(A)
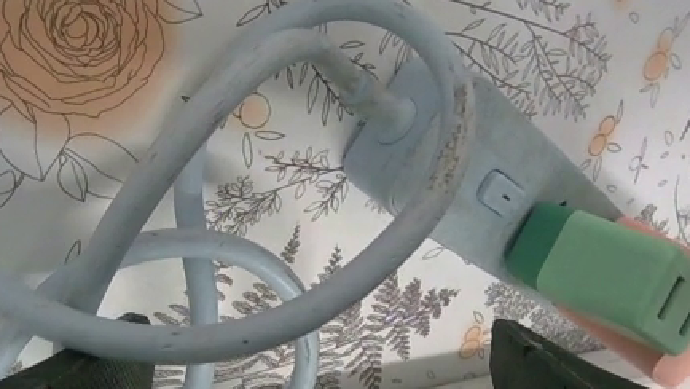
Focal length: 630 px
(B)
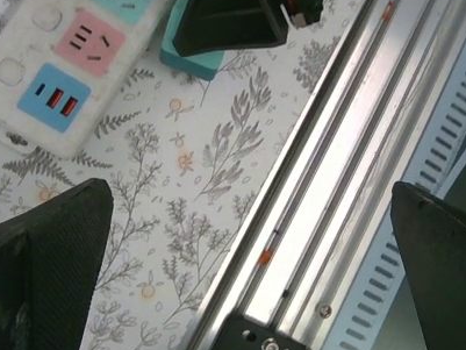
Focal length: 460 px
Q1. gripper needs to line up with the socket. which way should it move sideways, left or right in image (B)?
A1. Left

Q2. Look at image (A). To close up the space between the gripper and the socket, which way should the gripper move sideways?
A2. Right

